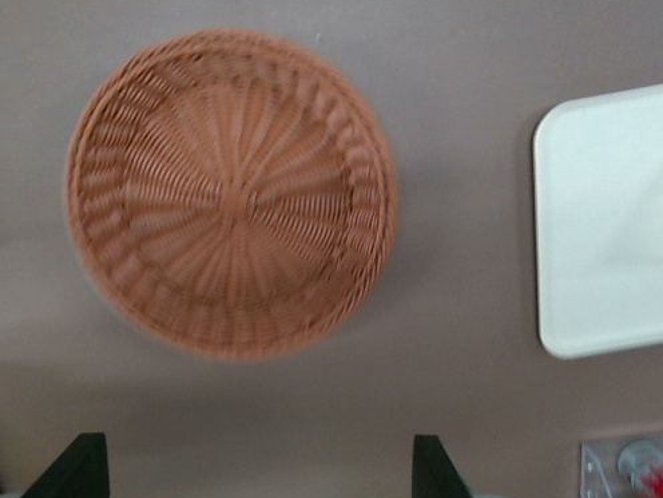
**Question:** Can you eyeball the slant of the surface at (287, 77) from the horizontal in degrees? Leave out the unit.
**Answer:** 62

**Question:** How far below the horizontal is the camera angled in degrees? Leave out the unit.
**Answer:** 73

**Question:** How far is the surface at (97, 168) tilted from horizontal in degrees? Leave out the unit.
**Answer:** 59

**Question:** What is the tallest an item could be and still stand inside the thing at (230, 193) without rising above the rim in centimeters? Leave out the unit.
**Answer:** 4.6

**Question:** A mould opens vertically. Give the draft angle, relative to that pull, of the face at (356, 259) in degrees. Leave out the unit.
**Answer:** 34

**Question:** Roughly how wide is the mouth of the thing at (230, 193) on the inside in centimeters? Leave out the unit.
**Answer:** 27.3

